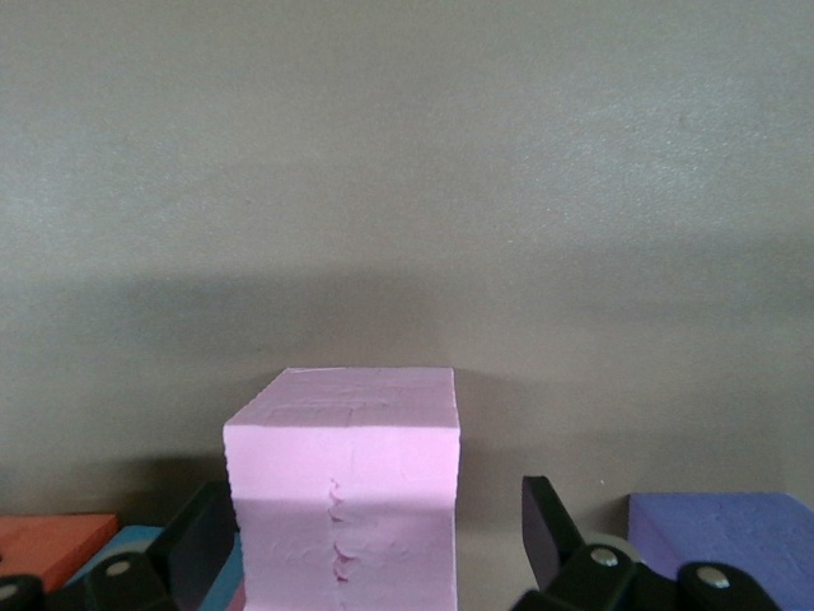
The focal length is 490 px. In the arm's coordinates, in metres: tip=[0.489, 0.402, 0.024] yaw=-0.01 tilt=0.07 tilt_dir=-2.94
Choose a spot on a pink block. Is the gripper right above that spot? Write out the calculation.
Pink block: at (344, 490)
Spot straight below the gripper: (377, 486)
Offset right in the picture: about -0.005 m
Offset up in the picture: about 0.015 m
Picture right, in the arm's axes = (cos(yaw), sin(yaw)) = (cos(-0.01), sin(-0.01)) = (1.000, -0.010)
Picture up, in the arm's axes = (-sin(yaw), cos(yaw)) = (0.010, 1.000)
Move = offset right * picture right + offset up * picture up = -0.005 * (1.000, -0.010) + 0.015 * (0.010, 1.000) = (-0.005, 0.015) m
New position = tip + move = (0.489, 0.402) + (-0.005, 0.015) = (0.484, 0.417) m
Length of the move = sqrt((-0.005)^2 + 0.015^2) = 0.016 m
Lined up (within 0.02 m)? 0.016 < 0.02, so yes
